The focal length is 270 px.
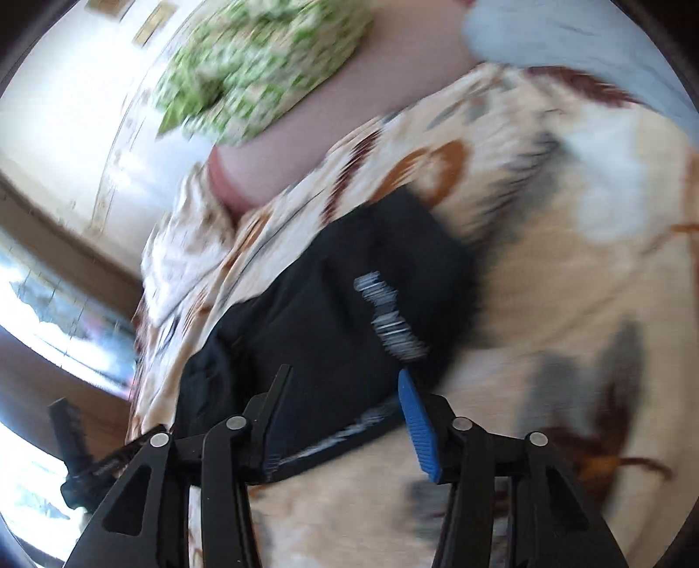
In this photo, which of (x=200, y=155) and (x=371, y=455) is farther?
(x=200, y=155)

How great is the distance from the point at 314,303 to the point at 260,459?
138 millimetres

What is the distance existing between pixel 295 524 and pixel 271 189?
57.8 cm

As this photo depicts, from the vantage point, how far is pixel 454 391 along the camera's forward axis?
0.437ft

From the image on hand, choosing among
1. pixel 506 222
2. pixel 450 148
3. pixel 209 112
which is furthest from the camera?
pixel 209 112

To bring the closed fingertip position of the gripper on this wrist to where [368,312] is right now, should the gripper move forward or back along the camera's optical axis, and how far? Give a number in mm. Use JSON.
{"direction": "forward", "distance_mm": 33}

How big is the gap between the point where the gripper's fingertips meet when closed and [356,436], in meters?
0.048

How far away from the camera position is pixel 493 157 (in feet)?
0.625

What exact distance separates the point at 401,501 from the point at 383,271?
0.137 meters

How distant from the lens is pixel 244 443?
6.9cm

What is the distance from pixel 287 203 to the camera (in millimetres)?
455

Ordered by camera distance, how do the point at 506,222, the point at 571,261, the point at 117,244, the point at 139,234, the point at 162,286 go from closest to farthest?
1. the point at 571,261
2. the point at 506,222
3. the point at 162,286
4. the point at 117,244
5. the point at 139,234

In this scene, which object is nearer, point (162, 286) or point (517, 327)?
point (517, 327)

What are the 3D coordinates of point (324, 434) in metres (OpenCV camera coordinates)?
(-0.013, 0.083, 0.153)

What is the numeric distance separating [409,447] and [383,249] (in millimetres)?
122

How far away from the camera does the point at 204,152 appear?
1197 mm

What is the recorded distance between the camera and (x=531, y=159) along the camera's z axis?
6.36 inches

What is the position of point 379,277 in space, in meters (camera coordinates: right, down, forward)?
(0.021, -0.015, 0.163)

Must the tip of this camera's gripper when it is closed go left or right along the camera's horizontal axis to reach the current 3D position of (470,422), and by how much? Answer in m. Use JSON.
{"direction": "right", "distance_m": 0.039}

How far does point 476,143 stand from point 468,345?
0.207 meters

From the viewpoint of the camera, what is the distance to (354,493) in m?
0.134

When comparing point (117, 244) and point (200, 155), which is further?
point (200, 155)

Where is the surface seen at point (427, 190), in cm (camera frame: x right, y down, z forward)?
(7.7, -10.4, 22.9)

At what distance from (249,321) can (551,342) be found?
262mm

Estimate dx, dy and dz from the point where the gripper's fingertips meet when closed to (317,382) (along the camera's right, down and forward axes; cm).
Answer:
(-1.9, 1.6, 3.8)

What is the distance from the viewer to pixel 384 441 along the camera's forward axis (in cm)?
14.2

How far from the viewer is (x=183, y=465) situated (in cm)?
6.0
